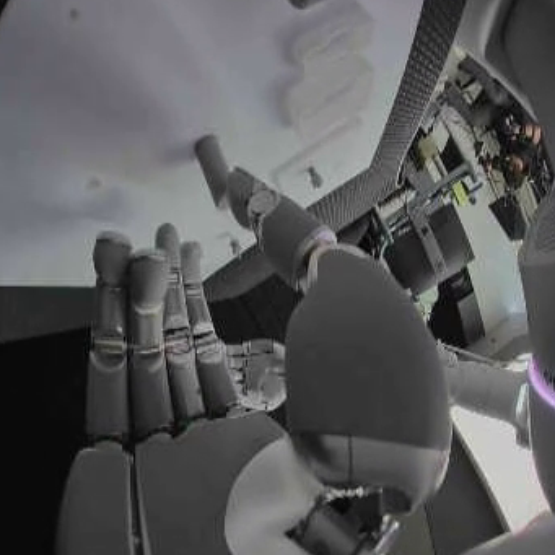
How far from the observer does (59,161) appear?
6.8cm

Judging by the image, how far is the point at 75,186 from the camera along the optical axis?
0.286 feet

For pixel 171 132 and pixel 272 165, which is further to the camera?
pixel 272 165

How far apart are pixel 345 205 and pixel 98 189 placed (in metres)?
0.516

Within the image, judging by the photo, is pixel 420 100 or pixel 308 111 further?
pixel 420 100

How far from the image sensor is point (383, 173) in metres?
0.451

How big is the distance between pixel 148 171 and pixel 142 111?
41mm

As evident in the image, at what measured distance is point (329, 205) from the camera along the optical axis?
45.4 cm

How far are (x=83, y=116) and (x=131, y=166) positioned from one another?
1.70 inches

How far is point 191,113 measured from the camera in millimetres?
104

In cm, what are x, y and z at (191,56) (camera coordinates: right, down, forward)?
(-3.7, -8.3, 7.7)

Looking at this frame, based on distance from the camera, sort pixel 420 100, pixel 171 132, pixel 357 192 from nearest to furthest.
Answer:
pixel 171 132
pixel 420 100
pixel 357 192

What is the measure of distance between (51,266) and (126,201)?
95 mm

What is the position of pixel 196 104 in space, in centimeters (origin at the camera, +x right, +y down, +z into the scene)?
(-4.2, -7.7, 10.2)

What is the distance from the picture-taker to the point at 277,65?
11.4cm

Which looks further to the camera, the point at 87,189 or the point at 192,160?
the point at 192,160

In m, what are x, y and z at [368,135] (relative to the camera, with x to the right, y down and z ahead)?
(0.122, -0.147, 0.255)

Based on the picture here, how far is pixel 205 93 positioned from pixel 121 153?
5.4 cm

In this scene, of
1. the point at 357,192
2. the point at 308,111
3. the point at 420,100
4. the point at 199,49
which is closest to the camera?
the point at 199,49

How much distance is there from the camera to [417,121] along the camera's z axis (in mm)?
302

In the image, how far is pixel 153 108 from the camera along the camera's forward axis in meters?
0.087

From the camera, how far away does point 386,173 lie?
0.470 m

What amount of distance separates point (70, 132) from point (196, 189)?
0.108 metres
